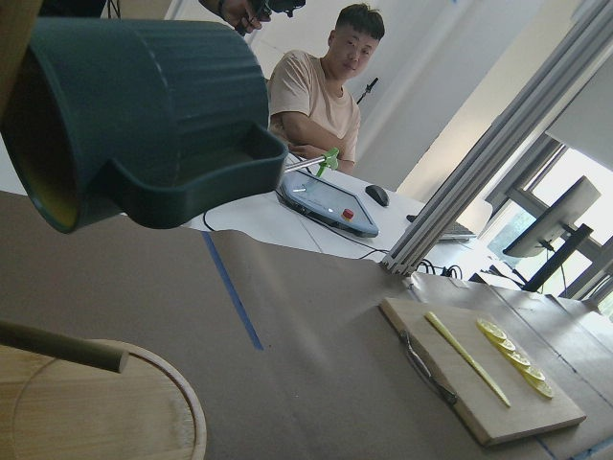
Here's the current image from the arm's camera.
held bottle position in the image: held bottle not found
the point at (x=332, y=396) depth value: 460 mm
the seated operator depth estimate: 1769 mm
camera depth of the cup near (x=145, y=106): 174 mm
